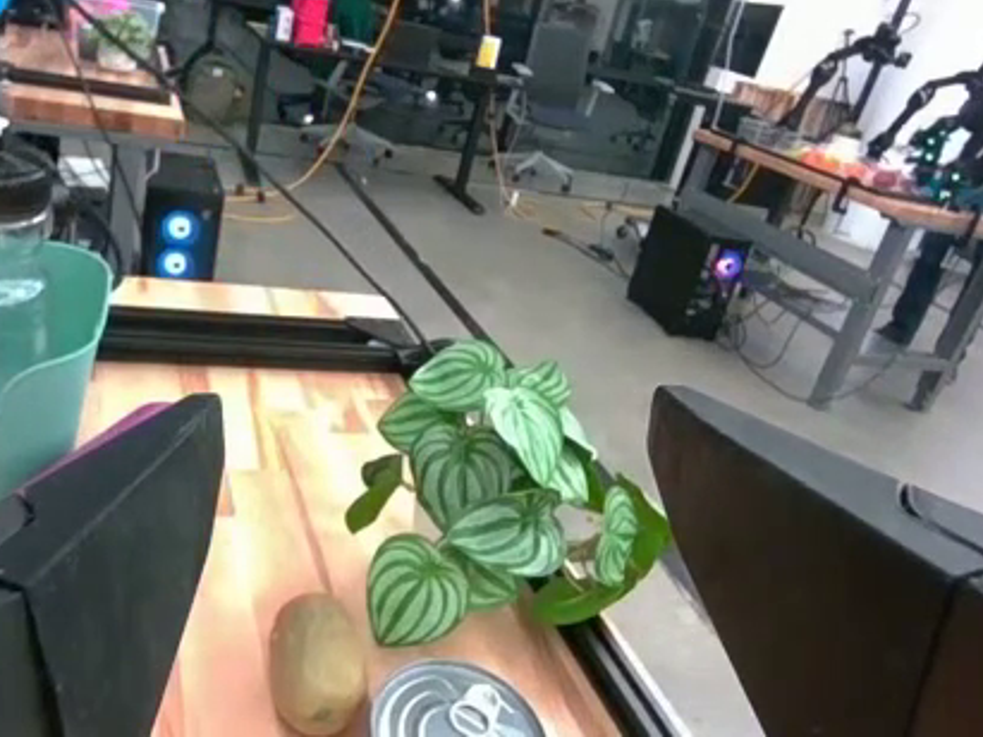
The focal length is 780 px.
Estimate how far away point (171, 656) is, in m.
0.09
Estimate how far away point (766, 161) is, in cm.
297.6
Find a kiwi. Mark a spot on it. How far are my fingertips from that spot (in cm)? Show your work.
Where the fingertips would meet: pixel (456, 439), depth: about 10.9 cm
Kiwi: pixel (316, 659), depth: about 37.7 cm
Forward = object depth - fingertip depth = 37.7 - 10.9 = 26.8 cm
Right of the fingertips: about -4.1 cm
Down from the fingertips: about 15.3 cm
Distance = sqrt(forward^2 + right^2 + down^2) = sqrt(26.8^2 + (-4.1)^2 + 15.3^2) = 31.1 cm
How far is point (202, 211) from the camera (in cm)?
230.8
